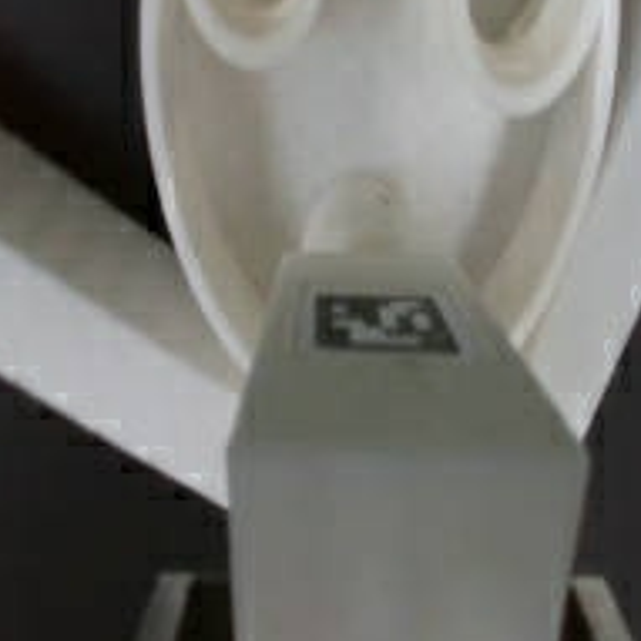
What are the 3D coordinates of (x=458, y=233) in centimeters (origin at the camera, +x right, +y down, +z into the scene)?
(3.8, -1.4, 14.5)

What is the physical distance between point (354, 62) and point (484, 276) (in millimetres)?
50

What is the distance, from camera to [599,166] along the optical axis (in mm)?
120

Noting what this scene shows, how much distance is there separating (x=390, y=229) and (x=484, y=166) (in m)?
0.027

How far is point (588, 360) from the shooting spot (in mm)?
131

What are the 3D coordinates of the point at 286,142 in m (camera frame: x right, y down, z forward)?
(-0.009, -0.026, 0.141)

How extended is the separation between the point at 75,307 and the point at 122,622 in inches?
3.59

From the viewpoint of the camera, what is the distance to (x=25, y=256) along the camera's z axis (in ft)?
0.421

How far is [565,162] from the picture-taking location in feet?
0.414

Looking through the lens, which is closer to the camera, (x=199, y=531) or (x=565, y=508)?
(x=565, y=508)

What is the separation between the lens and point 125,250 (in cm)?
14.6

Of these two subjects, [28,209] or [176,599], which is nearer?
[176,599]

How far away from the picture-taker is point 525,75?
0.404 feet

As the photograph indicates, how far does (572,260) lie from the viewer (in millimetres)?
124

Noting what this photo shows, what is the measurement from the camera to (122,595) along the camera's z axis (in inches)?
7.54

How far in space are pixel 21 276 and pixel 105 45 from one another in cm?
4.0

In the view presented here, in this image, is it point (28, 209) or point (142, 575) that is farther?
point (142, 575)

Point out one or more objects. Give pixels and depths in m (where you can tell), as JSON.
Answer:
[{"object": "seat disc", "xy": [380, 82], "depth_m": 0.136}, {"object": "slanted bar", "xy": [62, 300], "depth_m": 0.130}, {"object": "leg", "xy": [407, 468]}]
